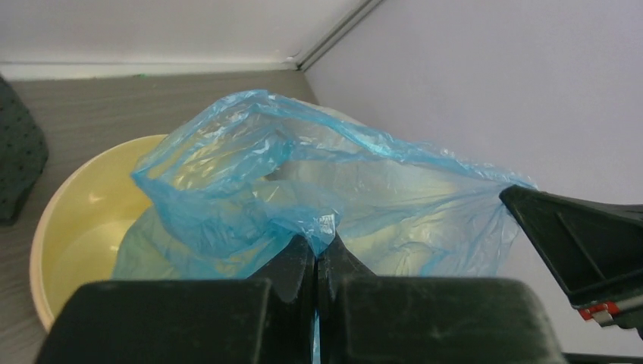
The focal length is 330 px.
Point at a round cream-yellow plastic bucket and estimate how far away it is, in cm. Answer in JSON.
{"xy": [103, 186], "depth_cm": 31.4}
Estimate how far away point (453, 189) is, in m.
0.242
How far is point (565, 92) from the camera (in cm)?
60.8
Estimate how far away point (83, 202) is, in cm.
29.9
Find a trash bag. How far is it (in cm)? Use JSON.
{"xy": [436, 223], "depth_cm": 23.4}
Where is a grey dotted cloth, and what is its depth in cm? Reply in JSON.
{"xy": [23, 147], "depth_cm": 41.3}
